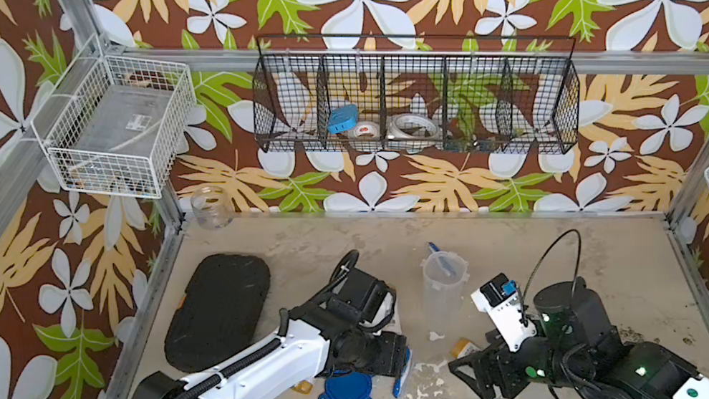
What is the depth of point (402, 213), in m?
1.278
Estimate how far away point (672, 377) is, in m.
0.521
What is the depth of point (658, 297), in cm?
109.1
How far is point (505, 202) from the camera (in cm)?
125.5
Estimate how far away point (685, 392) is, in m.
0.508
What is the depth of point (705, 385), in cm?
51.4
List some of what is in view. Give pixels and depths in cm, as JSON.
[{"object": "glass jar corner", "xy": [213, 206], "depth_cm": 124.7}]
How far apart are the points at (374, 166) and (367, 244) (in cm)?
17.4
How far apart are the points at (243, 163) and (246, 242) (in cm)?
17.5
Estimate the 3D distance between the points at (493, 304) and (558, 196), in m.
0.675
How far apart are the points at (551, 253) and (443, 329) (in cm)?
43.3
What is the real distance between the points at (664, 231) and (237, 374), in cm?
106.6
